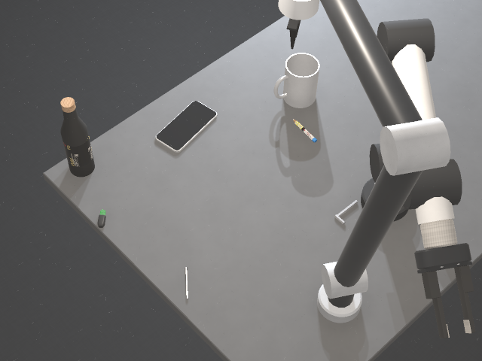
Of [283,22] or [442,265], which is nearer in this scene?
[442,265]

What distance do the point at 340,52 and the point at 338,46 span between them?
2.3cm

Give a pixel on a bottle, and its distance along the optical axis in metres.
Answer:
(76,141), 1.887 metres

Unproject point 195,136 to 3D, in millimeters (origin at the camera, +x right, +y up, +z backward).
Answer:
(-112, 108, -2067)

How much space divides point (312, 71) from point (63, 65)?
165.8 centimetres

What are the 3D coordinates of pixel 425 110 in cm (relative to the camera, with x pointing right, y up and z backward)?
(34.7, 13.1, -158.2)

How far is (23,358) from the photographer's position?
106.69 inches

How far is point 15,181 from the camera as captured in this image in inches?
123.23

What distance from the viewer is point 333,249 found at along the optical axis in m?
1.883

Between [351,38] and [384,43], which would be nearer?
[351,38]

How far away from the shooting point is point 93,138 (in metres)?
3.257

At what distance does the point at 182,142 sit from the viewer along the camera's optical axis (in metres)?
2.050

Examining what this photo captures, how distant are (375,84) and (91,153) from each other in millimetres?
903

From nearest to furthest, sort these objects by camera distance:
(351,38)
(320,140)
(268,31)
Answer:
(351,38) → (320,140) → (268,31)

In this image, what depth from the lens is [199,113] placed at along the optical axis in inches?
82.90

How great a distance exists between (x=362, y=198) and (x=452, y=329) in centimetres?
106.0

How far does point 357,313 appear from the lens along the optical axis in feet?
5.823

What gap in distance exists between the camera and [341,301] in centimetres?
173.4
